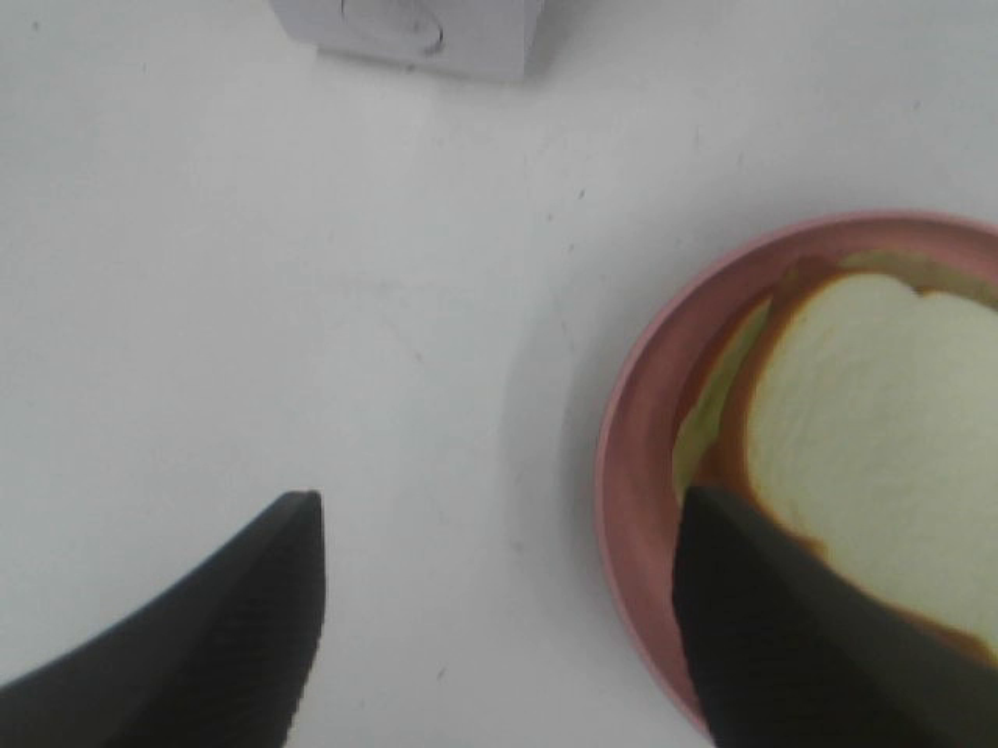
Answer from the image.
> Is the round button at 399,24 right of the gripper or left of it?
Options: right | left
left
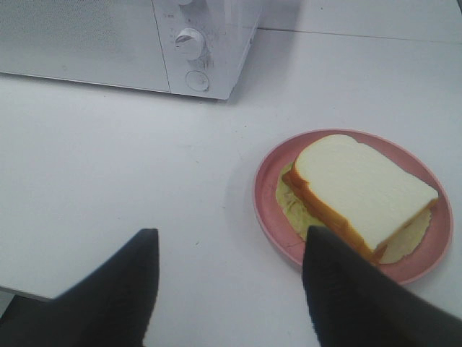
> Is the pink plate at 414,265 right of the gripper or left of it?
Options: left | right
right
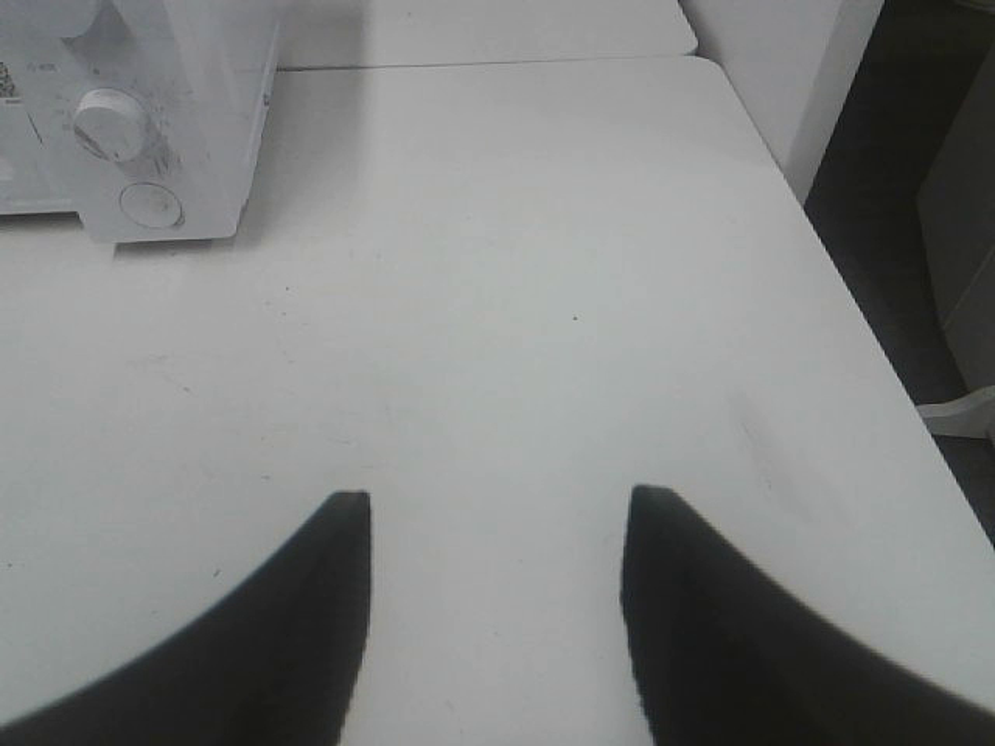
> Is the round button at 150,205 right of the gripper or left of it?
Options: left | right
left
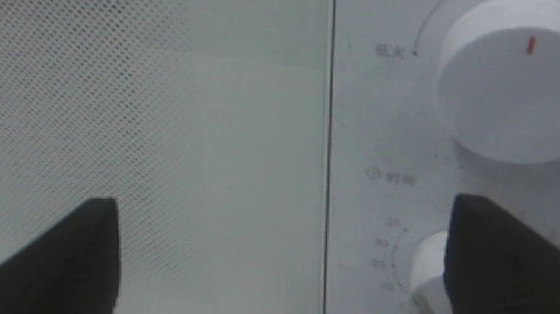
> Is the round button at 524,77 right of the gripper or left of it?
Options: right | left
right
